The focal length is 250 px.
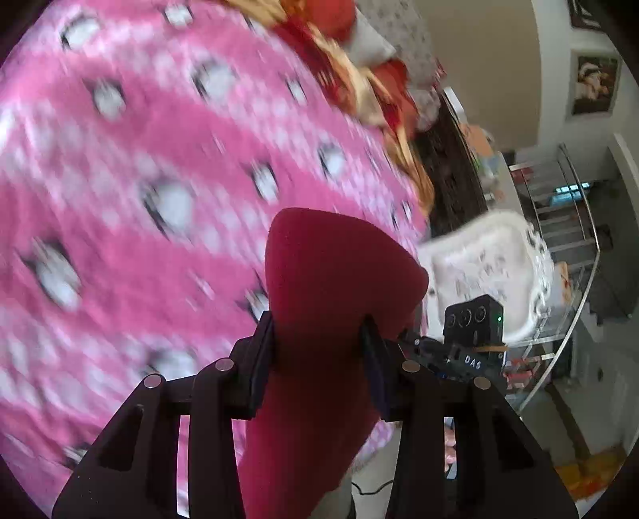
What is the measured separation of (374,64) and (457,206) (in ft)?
2.74

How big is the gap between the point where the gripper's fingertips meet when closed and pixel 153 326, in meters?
0.12

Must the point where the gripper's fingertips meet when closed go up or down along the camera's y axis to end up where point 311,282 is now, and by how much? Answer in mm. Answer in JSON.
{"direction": "up", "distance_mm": 25}

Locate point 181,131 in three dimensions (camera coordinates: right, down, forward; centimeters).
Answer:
(-12.1, -11.6, 17.4)

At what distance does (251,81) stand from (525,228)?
91.4cm

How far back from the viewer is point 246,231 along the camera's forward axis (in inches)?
9.13

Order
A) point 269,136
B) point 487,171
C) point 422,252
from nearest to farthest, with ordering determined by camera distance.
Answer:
point 269,136 → point 422,252 → point 487,171

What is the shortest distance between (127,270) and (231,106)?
0.19 meters

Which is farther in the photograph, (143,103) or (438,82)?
(438,82)

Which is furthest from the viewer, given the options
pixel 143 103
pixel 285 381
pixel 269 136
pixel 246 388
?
pixel 269 136

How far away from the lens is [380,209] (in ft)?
1.34

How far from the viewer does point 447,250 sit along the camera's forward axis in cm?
79.4

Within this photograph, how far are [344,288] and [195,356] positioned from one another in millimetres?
141

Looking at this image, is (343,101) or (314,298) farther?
(343,101)

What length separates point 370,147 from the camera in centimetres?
41.1

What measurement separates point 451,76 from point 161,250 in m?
1.73

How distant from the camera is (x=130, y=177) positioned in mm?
138

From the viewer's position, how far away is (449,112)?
44.37 inches

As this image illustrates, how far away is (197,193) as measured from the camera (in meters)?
0.19

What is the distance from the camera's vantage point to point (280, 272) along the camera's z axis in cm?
11.1

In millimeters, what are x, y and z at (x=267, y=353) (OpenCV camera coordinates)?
(-20, 37, 93)

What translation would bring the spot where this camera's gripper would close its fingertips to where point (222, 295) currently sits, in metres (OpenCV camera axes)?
(-0.082, -0.005, 0.071)

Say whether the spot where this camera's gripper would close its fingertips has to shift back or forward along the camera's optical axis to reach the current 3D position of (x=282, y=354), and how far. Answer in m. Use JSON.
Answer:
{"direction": "back", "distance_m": 0.025}

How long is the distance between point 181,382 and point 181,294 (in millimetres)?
117

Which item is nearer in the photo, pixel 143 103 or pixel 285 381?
pixel 285 381

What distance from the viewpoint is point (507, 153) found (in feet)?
5.57

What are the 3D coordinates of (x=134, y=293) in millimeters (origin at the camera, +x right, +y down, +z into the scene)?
(-130, 23, 139)
